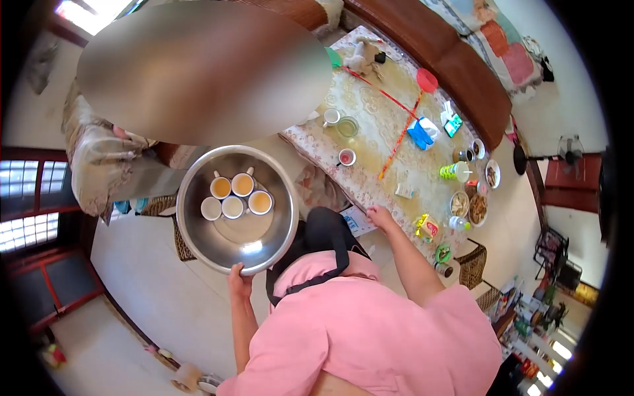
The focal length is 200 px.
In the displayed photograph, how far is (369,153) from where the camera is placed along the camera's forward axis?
0.88 metres

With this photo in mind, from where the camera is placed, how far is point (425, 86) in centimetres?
85.3

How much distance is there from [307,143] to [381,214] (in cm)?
45.8

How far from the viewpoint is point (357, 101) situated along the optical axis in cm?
85.8

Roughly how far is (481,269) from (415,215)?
120.3 centimetres

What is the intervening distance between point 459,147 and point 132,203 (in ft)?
7.53

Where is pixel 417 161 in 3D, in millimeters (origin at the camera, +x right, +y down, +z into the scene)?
(561, -174, 883)

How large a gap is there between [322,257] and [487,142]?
1.58 meters

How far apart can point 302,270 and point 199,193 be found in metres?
0.37

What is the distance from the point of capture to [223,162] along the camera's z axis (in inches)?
25.31

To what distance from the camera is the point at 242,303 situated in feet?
1.54

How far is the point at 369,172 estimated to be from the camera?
2.890 feet

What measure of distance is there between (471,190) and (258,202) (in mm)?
1124

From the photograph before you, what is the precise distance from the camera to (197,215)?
0.56 metres

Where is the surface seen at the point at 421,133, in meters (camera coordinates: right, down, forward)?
(0.551, -0.299, 0.803)

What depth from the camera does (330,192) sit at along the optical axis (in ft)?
4.54

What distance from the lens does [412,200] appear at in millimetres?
886

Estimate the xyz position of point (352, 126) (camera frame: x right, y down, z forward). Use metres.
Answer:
(0.203, -0.297, 0.802)
